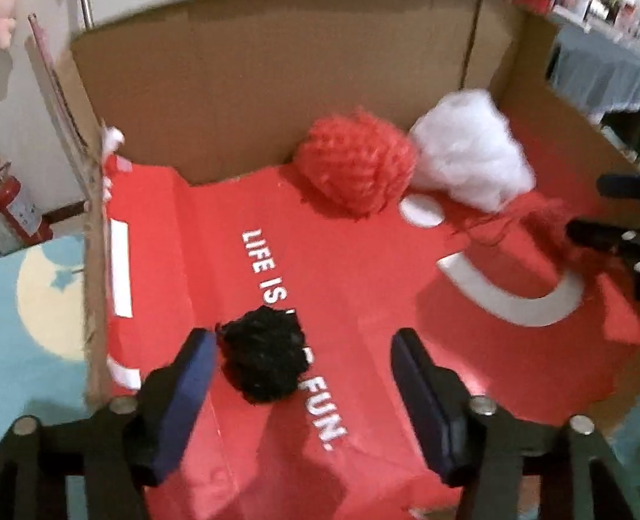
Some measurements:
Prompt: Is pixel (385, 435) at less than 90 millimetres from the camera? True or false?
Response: False

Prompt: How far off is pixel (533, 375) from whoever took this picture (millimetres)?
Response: Roughly 181 millimetres

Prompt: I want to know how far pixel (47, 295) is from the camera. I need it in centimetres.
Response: Roughly 19.8 centimetres

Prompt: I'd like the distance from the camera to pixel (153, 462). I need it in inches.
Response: Roughly 2.4 inches

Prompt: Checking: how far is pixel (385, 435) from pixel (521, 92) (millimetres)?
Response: Roughly 315 millimetres

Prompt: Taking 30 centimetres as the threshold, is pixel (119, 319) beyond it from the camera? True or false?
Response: False

